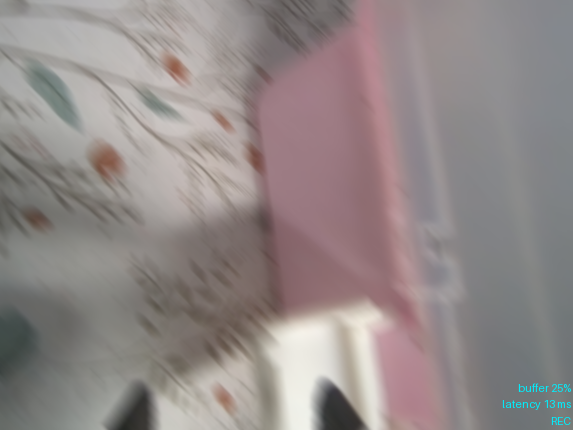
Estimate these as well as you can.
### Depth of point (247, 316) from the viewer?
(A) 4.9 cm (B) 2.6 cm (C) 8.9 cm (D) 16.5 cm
(D) 16.5 cm

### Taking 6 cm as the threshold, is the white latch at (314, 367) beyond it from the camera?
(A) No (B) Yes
(B) Yes

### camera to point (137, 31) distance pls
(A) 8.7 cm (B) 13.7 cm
(B) 13.7 cm

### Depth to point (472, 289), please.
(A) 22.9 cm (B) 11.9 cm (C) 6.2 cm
(B) 11.9 cm

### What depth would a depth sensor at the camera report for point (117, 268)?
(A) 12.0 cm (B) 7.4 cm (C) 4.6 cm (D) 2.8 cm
(A) 12.0 cm

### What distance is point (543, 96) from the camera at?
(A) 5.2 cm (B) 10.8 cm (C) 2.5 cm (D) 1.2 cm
(B) 10.8 cm

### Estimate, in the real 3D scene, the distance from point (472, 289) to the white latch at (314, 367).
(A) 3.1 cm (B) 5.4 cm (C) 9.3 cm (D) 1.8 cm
(B) 5.4 cm

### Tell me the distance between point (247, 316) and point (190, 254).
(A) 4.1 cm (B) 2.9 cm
(A) 4.1 cm

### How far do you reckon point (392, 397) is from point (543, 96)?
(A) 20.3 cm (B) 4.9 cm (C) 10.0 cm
(C) 10.0 cm

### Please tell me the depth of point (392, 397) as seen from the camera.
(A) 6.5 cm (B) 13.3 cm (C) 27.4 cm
(B) 13.3 cm

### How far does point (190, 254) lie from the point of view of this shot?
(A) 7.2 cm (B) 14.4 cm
(B) 14.4 cm

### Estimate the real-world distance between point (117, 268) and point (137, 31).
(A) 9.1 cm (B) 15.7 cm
(A) 9.1 cm

